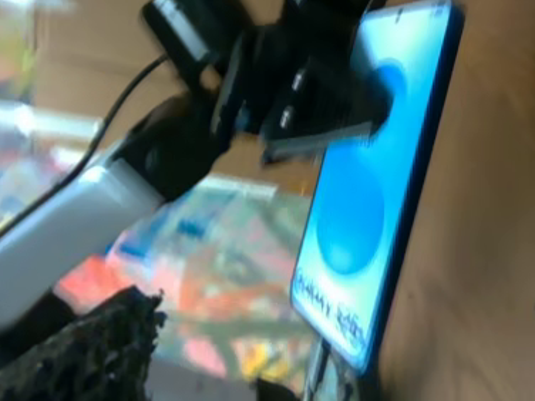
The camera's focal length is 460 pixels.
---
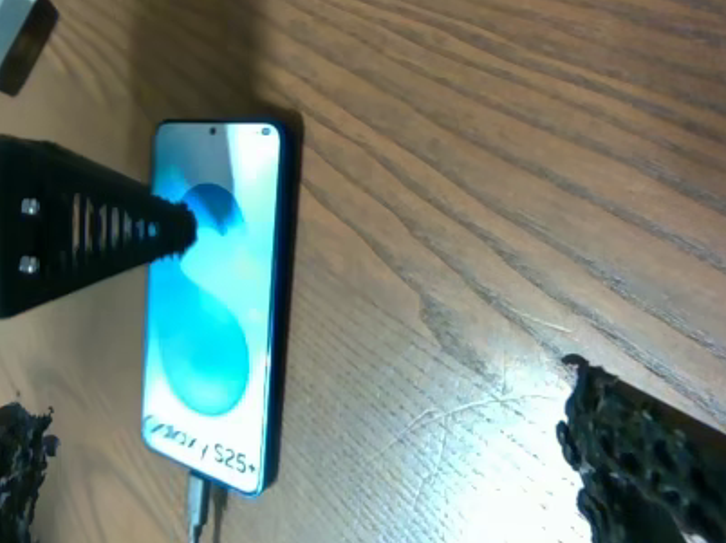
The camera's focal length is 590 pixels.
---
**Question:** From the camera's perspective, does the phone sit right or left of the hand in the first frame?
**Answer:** right

